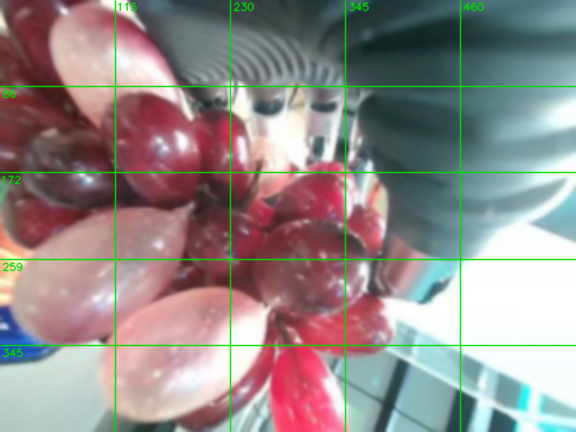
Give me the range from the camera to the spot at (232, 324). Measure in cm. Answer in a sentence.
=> It's 8.1 centimetres away.
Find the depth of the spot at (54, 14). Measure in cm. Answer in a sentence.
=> Its depth is about 7.1 centimetres.
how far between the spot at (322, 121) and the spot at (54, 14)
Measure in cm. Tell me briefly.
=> Roughly 10.3 centimetres in a straight line.
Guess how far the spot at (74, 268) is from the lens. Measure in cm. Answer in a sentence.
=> I'd say 6.9 centimetres.
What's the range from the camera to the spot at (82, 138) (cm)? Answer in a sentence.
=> It's 7.9 centimetres away.
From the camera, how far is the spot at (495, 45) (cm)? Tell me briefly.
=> Depth: 3.9 centimetres.
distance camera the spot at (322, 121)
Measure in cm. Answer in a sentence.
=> The spot at (322, 121) sits about 14.1 centimetres away.
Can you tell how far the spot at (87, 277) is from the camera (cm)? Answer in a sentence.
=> It's 6.9 centimetres away.
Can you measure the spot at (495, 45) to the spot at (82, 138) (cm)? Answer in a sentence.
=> The distance is about 9.5 centimetres.
